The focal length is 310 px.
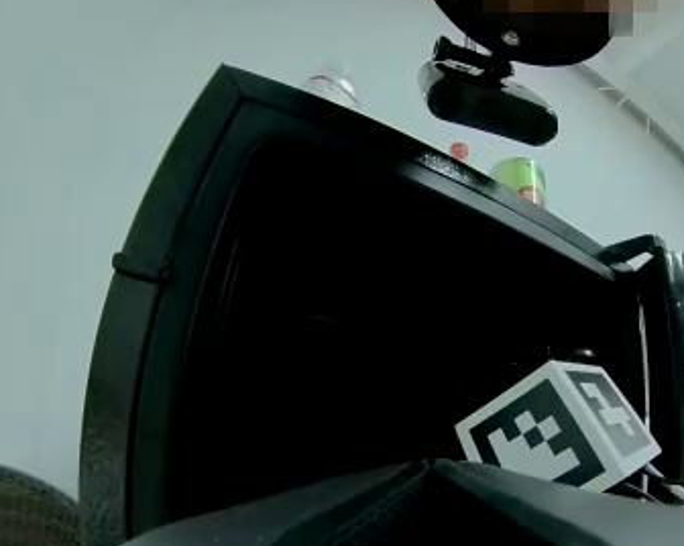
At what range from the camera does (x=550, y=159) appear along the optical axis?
1.034 m

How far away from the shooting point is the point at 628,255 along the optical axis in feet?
0.687

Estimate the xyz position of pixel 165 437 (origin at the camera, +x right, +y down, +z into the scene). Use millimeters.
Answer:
(-65, 55, 97)

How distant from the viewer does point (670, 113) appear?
1.267 metres

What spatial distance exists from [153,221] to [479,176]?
176mm

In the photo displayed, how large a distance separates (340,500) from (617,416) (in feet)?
0.432

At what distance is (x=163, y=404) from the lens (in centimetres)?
10.0

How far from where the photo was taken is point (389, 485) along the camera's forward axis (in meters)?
0.081

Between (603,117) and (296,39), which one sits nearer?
(296,39)

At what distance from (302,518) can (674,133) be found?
9.040 ft

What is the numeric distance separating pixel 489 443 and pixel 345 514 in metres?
0.092

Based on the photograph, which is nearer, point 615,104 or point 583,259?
point 583,259

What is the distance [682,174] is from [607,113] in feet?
3.335

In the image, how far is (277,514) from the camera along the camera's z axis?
6.7 centimetres

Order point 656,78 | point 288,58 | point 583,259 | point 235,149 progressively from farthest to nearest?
point 656,78, point 288,58, point 583,259, point 235,149

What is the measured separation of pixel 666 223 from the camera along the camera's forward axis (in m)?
1.129

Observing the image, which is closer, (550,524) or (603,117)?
(550,524)

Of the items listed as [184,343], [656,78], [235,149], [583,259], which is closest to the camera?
[184,343]

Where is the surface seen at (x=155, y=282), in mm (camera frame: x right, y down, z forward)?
(-69, 2, 111)

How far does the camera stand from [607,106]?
1308 mm

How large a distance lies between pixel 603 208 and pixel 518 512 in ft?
4.878

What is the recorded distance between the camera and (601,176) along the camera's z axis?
108.5 centimetres

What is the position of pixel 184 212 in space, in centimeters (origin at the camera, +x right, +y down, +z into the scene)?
(-6.3, -2.4, 12.2)
